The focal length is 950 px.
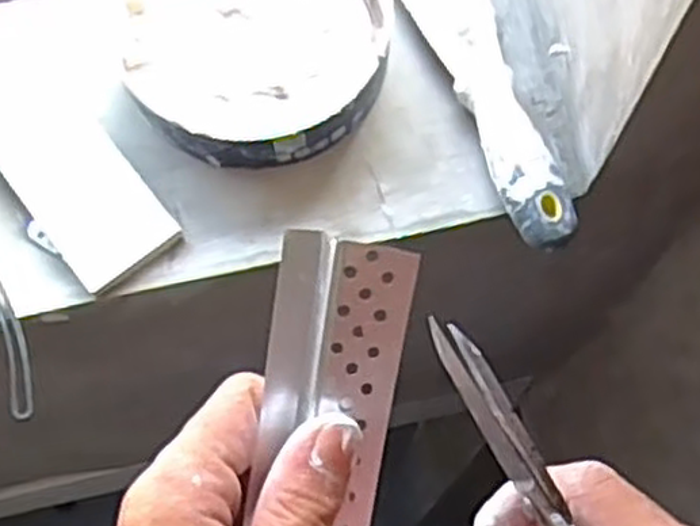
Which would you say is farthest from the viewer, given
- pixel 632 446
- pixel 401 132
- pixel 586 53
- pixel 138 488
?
pixel 632 446

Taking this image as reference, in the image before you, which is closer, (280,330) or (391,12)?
(280,330)

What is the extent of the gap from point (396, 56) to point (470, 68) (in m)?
0.042

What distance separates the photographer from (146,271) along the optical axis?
49.9 centimetres

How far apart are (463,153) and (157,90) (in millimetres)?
164

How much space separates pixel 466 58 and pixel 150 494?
34.8 centimetres

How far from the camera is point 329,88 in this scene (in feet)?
1.623

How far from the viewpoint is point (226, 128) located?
0.485m

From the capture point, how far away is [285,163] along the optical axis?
0.512m

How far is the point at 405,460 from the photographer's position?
1276mm

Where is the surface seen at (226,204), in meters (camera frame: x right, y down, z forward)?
(-0.065, -0.030, 0.513)

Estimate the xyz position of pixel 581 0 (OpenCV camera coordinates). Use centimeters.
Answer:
(11.2, -12.5, 47.3)

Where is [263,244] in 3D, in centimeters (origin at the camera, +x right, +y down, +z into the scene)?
(-4.5, -0.9, 50.4)

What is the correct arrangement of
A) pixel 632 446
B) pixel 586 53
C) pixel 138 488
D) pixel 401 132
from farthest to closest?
pixel 632 446
pixel 401 132
pixel 586 53
pixel 138 488

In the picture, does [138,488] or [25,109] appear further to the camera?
[25,109]

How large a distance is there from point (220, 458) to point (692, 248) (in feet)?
1.376

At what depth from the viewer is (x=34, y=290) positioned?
49.5 centimetres

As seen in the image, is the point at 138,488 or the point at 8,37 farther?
the point at 8,37

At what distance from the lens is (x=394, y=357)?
26.9cm

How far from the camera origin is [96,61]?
1.745ft

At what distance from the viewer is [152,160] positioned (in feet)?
1.701

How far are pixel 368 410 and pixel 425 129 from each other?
286mm
